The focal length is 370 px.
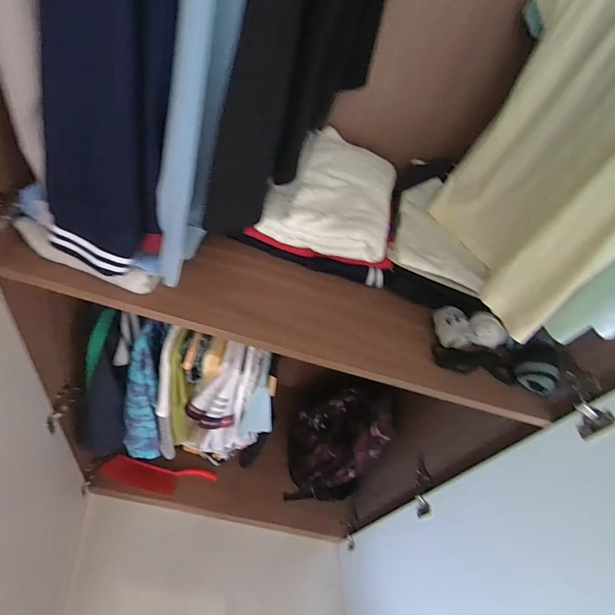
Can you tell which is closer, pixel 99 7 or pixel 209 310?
pixel 99 7

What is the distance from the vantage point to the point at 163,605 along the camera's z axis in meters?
1.070

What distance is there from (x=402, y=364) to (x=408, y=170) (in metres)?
0.438

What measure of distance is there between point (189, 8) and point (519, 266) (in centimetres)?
50.2

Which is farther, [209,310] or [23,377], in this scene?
[23,377]

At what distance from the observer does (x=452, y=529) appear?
31.66 inches

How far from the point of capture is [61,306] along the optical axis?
2.252 ft

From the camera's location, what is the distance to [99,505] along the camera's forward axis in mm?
1089

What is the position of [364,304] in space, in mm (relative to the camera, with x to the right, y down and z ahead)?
(100, -4, 644)

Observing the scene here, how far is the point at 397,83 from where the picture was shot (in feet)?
2.436

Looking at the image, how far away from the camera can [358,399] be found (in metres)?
1.199

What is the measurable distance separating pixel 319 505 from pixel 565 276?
105.7 cm

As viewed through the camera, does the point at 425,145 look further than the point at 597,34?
Yes

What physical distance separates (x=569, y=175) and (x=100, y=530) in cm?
139.8

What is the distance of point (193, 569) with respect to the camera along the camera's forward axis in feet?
3.638

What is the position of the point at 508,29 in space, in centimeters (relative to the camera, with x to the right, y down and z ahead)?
(32.9, -45.5, 60.0)

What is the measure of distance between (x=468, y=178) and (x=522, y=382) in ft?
1.220

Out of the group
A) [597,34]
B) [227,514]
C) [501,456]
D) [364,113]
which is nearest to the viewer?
[597,34]

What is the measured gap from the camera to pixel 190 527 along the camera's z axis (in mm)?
1155

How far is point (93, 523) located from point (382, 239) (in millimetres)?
1148

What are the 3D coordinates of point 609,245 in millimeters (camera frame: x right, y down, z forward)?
(365, -75, 445)

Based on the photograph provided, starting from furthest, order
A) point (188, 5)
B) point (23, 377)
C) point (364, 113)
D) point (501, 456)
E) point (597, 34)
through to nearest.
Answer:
point (364, 113) > point (501, 456) > point (23, 377) > point (597, 34) > point (188, 5)

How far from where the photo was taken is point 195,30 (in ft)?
0.958
